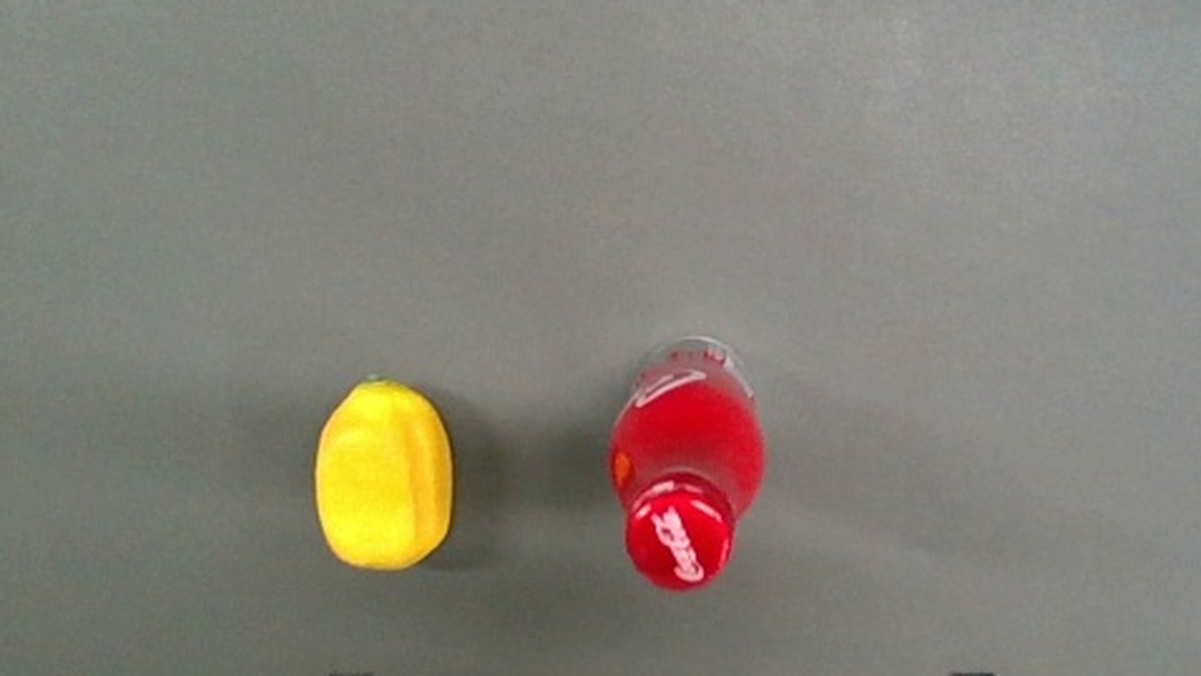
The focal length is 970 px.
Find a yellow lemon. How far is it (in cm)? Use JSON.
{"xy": [383, 476], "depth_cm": 37.6}
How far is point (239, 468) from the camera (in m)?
0.417
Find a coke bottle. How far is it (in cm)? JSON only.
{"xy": [689, 471], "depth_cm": 25.4}
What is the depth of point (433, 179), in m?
0.397
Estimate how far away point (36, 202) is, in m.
0.397
